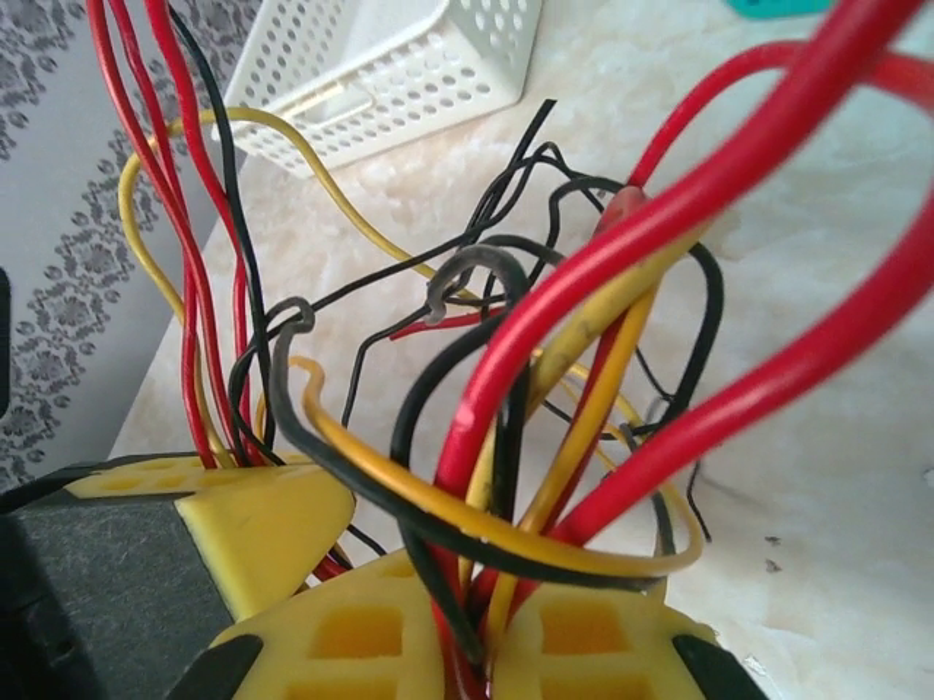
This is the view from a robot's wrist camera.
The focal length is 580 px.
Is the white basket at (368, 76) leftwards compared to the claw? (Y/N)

Y.

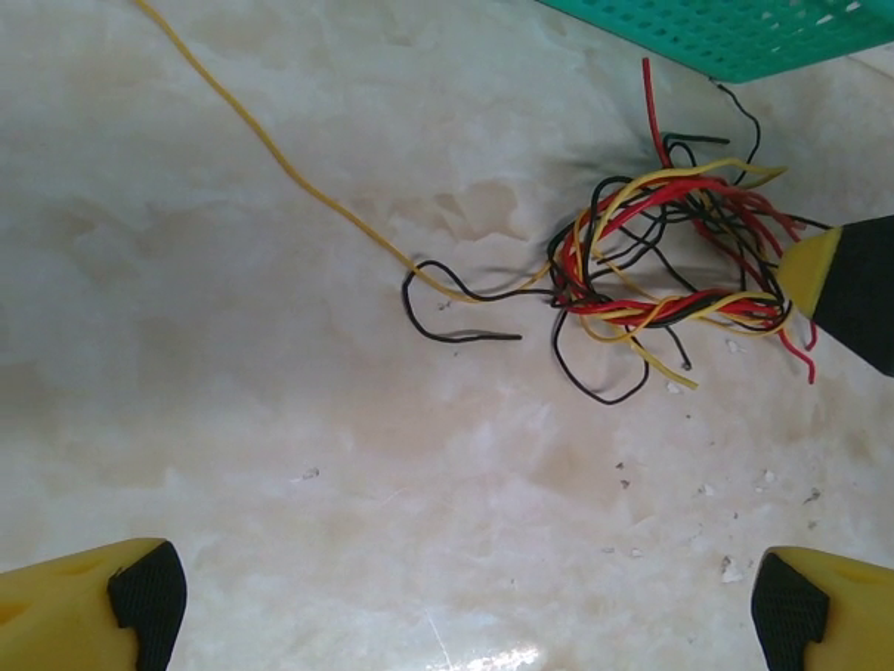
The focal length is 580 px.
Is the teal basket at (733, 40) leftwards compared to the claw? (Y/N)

N.

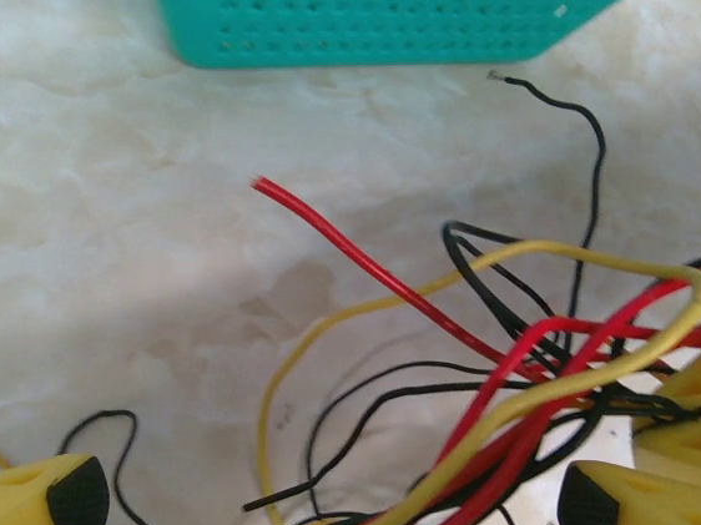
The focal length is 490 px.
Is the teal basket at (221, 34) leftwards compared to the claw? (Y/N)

Y.

